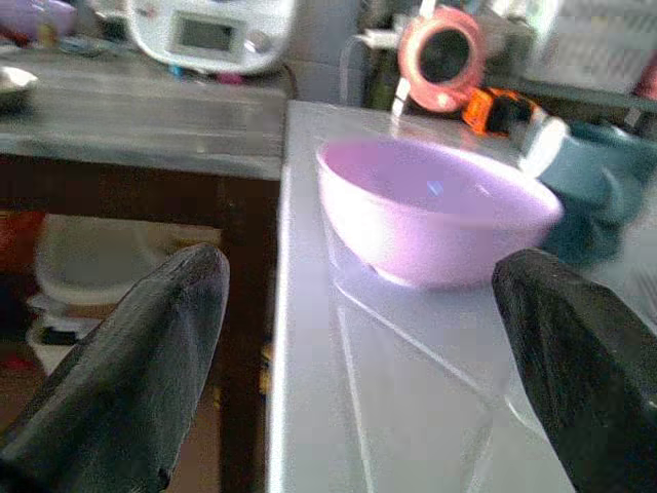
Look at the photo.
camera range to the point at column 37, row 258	84.4 cm
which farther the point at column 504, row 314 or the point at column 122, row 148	the point at column 122, row 148
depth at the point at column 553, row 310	7.4 cm
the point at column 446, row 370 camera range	18.5 cm
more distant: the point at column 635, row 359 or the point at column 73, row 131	the point at column 73, row 131
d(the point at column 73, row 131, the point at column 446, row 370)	39.8 cm
